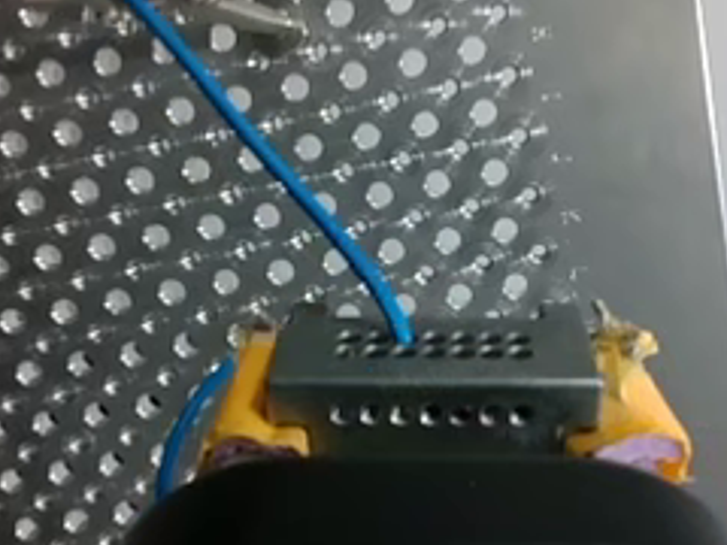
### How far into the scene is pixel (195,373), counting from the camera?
13.3 inches.

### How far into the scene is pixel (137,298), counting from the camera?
13.1 inches.

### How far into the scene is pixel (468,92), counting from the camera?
11.9 inches.

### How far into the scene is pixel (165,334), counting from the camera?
13.2 inches.

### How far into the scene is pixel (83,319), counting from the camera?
13.3 inches.

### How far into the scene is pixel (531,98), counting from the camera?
11.8 inches.

